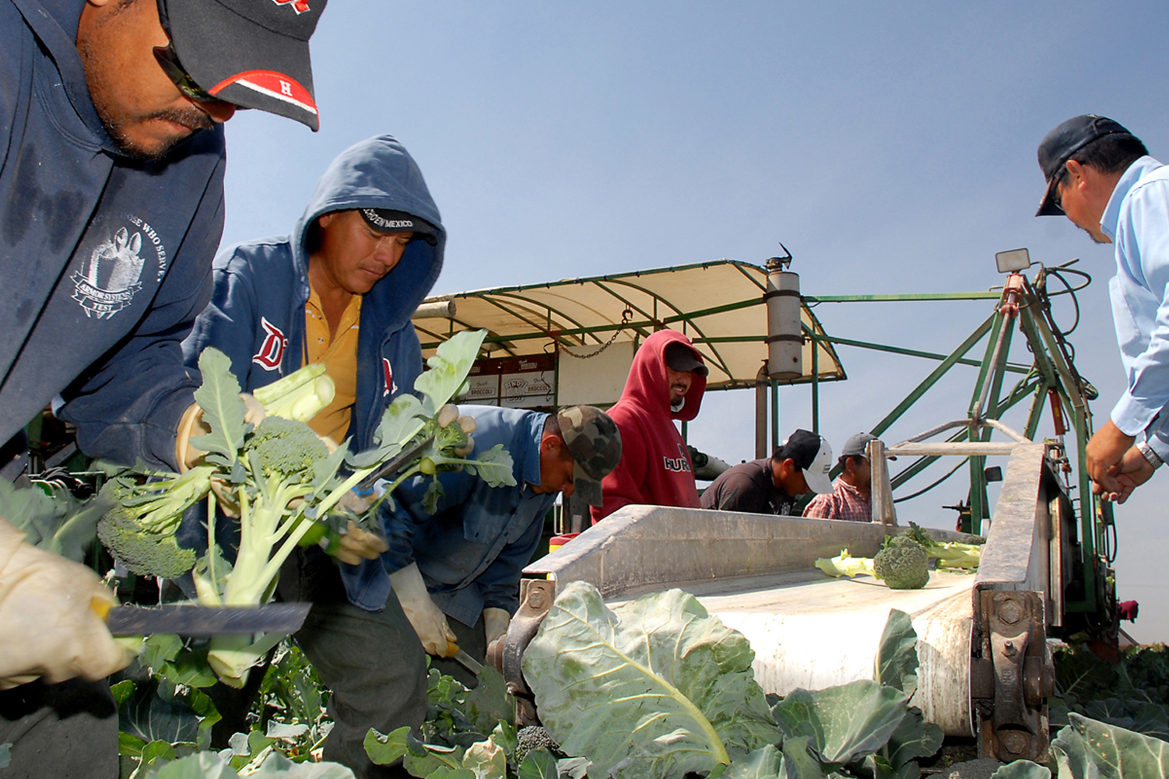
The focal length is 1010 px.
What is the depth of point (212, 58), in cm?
90.8
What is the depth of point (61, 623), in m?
0.75
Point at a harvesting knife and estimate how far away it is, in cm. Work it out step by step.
Position in the image: (205, 619)
Opposite edges: (108, 621), (306, 616)
Apparent span = √((306 − 108)² + (621 − 616)²) = 198 px
Real span ≈ 15.4 cm
Depth = focal length × real span ÷ apparent span = 1010 × 15.4 ÷ 198 = 78.6 cm
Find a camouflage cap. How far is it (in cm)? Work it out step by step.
Position in the image: (589, 448)
Opposite edges: (584, 405), (597, 504)
Apparent span = √((597 − 584)² + (504 − 405)²) = 100 px
Real span ≈ 21.7 cm
Depth = focal length × real span ÷ apparent span = 1010 × 21.7 ÷ 100 = 219.2 cm
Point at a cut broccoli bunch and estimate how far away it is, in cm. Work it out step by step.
Position in the image: (281, 482)
Opposite edges: (125, 563), (483, 336)
Apparent span = √((483 − 125)² + (563 − 336)²) = 424 px
Real span ≈ 41.8 cm
Depth = focal length × real span ÷ apparent span = 1010 × 41.8 ÷ 424 = 99.6 cm
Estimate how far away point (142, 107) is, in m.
0.96
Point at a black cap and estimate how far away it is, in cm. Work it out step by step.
Position in the image: (1067, 151)
Opposite edges: (1034, 215), (1095, 115)
Apparent span = √((1095 − 1034)² + (215 − 115)²) = 117 px
Real span ≈ 22.4 cm
Depth = focal length × real span ÷ apparent span = 1010 × 22.4 ÷ 117 = 193.4 cm
